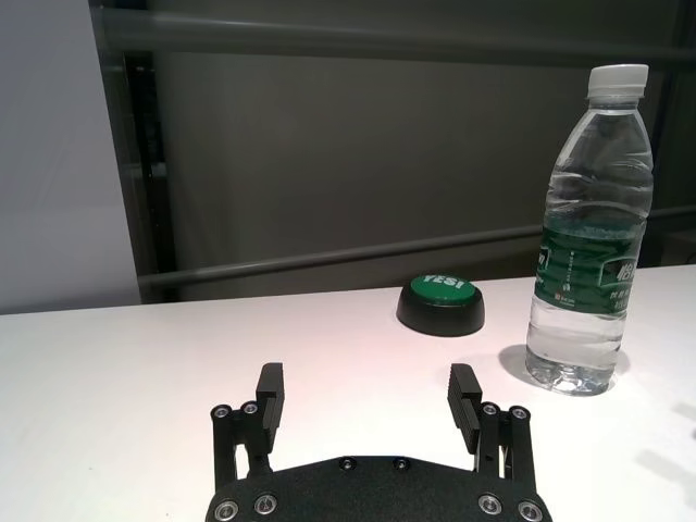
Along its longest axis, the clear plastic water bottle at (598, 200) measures 8.6 inches.
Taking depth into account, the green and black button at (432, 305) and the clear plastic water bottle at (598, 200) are 6.6 inches apart.
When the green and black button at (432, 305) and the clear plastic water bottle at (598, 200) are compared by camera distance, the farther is the green and black button.
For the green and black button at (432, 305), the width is 3.2 inches.
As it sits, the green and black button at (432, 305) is 1.5 inches tall.
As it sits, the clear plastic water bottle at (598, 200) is 8.5 inches tall.
